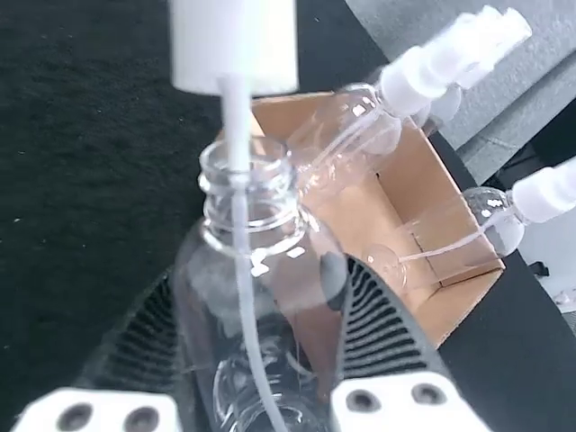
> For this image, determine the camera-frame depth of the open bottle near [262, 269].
Around 10.3 cm.
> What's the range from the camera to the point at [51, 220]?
Around 18.9 cm.
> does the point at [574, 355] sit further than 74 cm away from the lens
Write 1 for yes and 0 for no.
0
